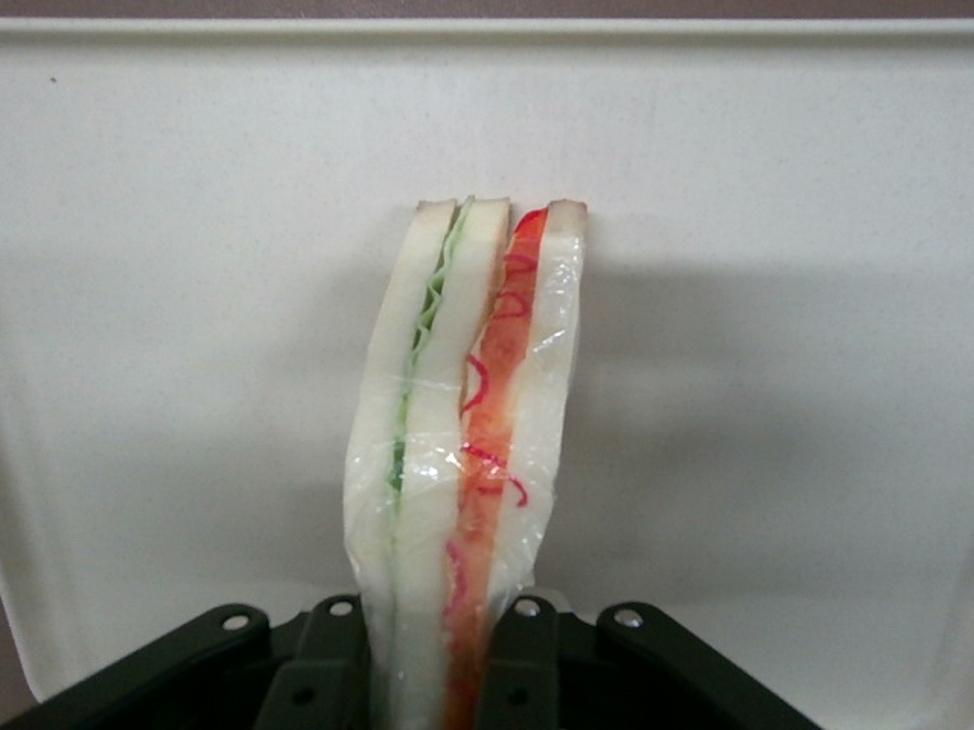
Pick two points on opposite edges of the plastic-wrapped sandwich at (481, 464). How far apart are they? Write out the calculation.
True span ≈ 4.7 cm
Opposite edges: (348, 446), (555, 475)
Apparent span = √((555 − 348)² + (475 − 446)²) = 209 px
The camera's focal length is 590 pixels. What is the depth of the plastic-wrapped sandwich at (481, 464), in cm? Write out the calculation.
Distance from the camera = focal length × true span / apparent span = 590 × 4.7 / 209 = 13.3 cm
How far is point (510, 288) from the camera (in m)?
0.155
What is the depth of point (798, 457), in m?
0.206
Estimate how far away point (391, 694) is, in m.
0.112
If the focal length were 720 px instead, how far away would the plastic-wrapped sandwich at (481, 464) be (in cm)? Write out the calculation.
Distance from the camera = focal length × true span / apparent span = 720 × 4.7 / 209 = 16.2 cm
